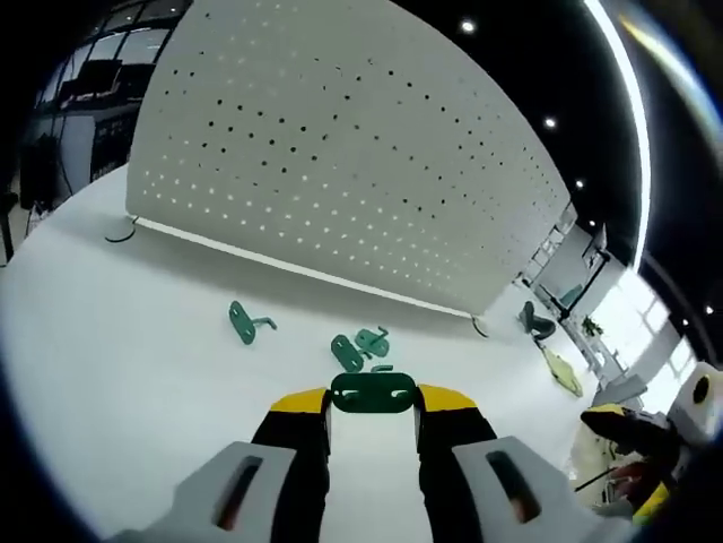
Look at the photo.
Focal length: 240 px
Q1. Judging from the image, how far is the spot at column 540, row 160 from the spot at column 221, row 111, in m?
A1. 0.467

Q2. Judging from the image, how far is the spot at column 232, row 104 from the spot at column 517, row 296, in m?
A2. 1.342

Q3. Judging from the image, how far is the spot at column 390, row 295 from the spot at column 225, row 284, in m?
A3. 0.264

Q4. How far is the spot at column 533, row 365 from where the picture was taken, in m?
A4. 0.504

Q5. For the spot at column 232, row 104 and the spot at column 540, row 160, which is farther from the camera?
A5. spot at column 540, row 160

